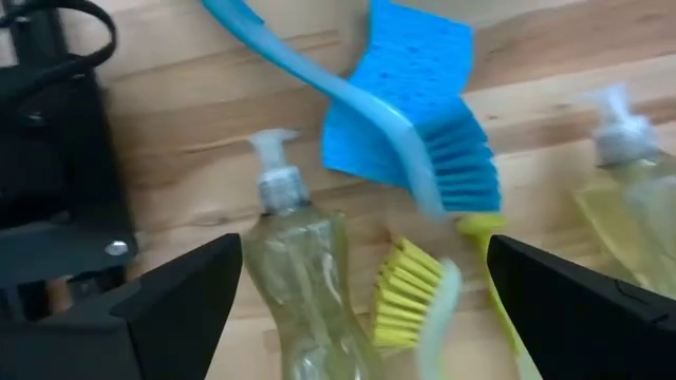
### What distance is the blue sponge at 412,74 from the camera at? (Unit: inches) Round it.
~8 inches

### Less than 20 inches between the lens and the bottle at 301,276? Reply YES or NO.
YES

### does the camera sit more than 4 inches from the spot at 230,188
Reply YES or NO.
YES

### What's farther from the viewpoint: the spot at 476,189 or the spot at 161,72?
the spot at 161,72

### What is the depth value of the blue brush at 454,170? (Unit: inches) Round it.
~7 inches

### Distance of the spot at 230,188 relative to the blue sponge at 412,74? (Unit: inches) Round it.
~5 inches

### between the spot at 38,279 and the spot at 583,272 which is further from camera
the spot at 38,279

